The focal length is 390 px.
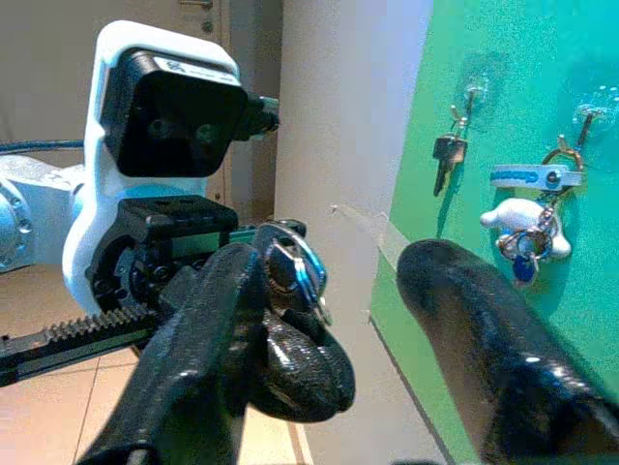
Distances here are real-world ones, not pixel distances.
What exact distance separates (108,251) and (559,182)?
9.19 inches

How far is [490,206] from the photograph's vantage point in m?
0.29

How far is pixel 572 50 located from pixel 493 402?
244 mm

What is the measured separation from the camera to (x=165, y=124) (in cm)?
13.2

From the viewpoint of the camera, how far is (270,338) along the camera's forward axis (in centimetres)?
9.2

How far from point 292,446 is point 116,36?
1010 millimetres

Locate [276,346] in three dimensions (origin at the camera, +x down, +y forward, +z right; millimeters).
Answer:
(27, 91, -8)

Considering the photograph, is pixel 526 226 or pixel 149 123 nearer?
pixel 149 123

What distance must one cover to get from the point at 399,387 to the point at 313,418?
15.39 inches

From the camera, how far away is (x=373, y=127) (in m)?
0.48

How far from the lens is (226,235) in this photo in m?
0.15

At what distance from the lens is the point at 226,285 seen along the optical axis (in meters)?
0.08

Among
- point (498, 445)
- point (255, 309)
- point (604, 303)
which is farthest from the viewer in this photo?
point (604, 303)

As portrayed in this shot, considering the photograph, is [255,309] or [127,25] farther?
[127,25]

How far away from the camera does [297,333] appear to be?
0.10 meters

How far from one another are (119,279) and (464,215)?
0.27 m

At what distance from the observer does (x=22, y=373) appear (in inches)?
4.45

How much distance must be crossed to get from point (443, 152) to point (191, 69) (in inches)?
9.52

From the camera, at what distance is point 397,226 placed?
42.8 cm

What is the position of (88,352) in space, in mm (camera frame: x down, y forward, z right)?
(40, 125, -71)

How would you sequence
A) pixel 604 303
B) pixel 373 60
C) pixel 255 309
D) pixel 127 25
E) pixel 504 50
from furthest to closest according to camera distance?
pixel 373 60 → pixel 504 50 → pixel 604 303 → pixel 127 25 → pixel 255 309

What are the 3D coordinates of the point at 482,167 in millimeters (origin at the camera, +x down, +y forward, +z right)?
(-49, 297, 134)

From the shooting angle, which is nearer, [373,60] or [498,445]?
[498,445]
